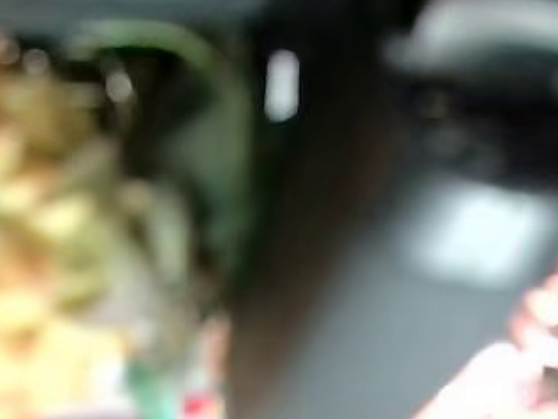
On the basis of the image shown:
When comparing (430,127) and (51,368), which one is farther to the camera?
(51,368)

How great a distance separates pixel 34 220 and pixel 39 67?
2.5 cm

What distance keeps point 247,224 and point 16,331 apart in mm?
37

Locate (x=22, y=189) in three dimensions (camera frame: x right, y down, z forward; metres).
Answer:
(-0.034, -0.003, 0.067)

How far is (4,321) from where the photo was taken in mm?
67

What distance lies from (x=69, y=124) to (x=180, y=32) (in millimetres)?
30

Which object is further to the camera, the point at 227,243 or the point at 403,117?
the point at 227,243

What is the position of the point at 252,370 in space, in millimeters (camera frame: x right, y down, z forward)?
(-4, 22, 73)

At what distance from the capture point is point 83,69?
84 mm

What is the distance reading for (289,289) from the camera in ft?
0.211

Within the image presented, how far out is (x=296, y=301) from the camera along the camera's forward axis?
0.063 metres

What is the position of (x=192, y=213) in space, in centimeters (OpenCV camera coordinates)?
(-1.6, 0.1, 9.6)

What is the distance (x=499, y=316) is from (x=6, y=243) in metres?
0.057

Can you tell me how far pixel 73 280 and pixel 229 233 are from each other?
0.029 metres

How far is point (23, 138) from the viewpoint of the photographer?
0.069 metres

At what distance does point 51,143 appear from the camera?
0.076 metres

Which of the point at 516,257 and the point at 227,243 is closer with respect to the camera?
the point at 516,257

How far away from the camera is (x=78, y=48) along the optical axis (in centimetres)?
8.2

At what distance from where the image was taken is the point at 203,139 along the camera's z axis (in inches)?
3.74

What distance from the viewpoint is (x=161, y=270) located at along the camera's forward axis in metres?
0.090
